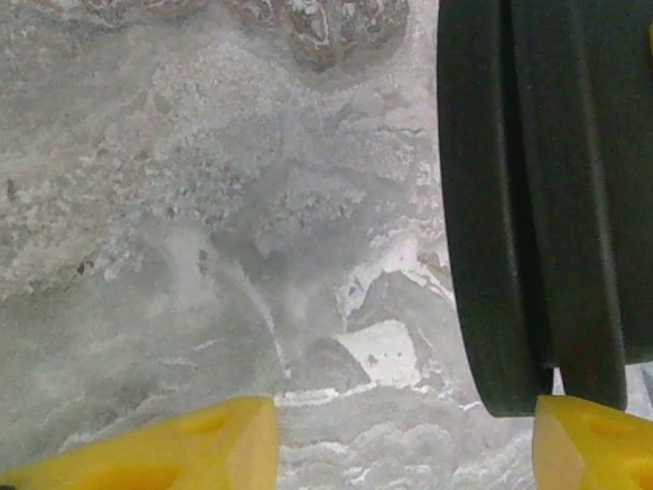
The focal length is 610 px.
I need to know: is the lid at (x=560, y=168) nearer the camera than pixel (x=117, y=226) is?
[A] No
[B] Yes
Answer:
B
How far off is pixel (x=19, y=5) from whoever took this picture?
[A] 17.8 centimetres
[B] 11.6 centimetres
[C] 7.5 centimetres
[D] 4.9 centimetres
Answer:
B
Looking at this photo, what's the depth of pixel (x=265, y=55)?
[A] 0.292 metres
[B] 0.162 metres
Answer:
B
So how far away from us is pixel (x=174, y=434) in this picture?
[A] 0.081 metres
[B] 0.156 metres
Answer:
A
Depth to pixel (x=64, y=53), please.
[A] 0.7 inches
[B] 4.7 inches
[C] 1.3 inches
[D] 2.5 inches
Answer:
B
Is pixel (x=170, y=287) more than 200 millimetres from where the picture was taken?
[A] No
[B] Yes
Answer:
A
